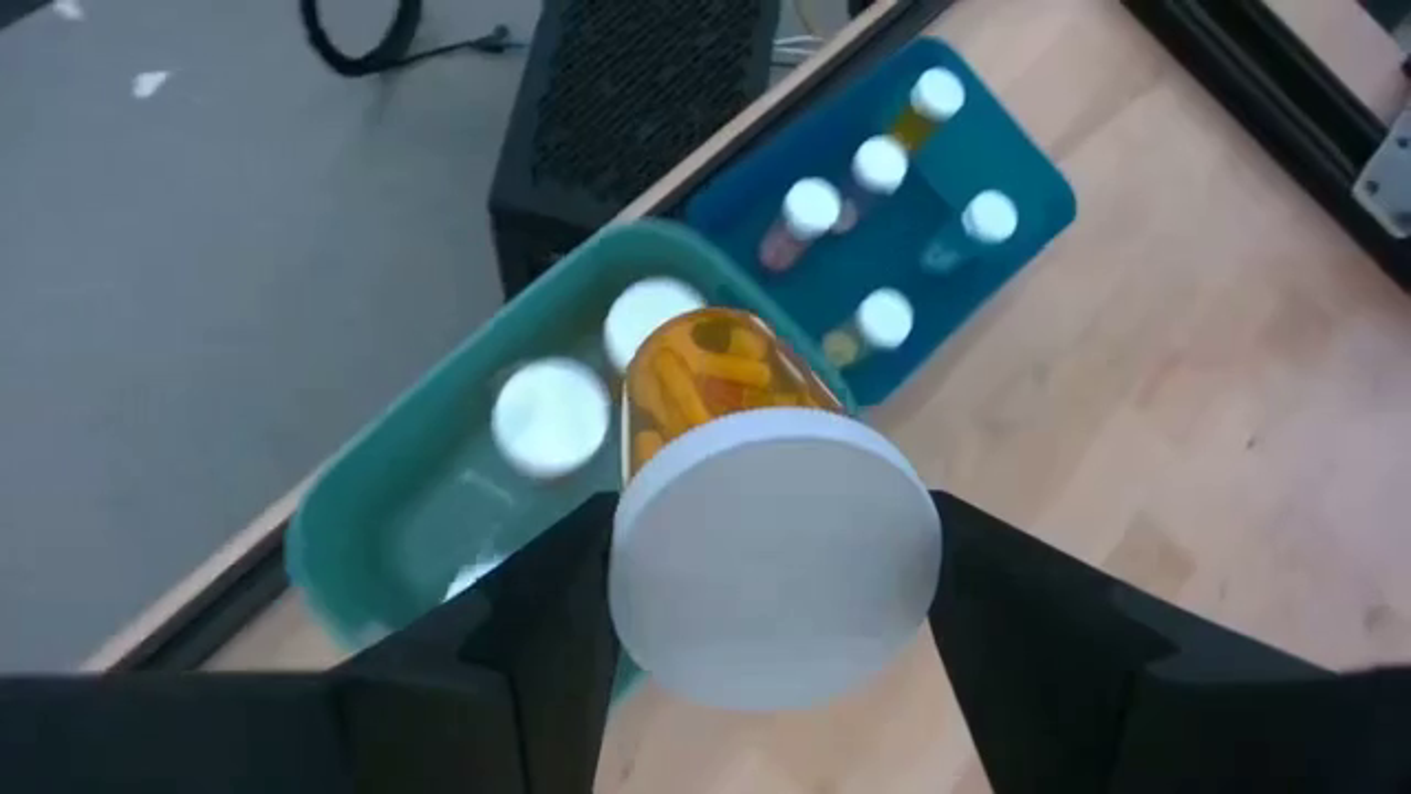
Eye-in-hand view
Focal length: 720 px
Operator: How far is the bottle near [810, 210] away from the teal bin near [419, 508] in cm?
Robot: 22.7
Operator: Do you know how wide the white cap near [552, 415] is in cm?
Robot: 4.9
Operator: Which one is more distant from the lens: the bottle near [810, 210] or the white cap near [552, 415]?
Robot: bottle
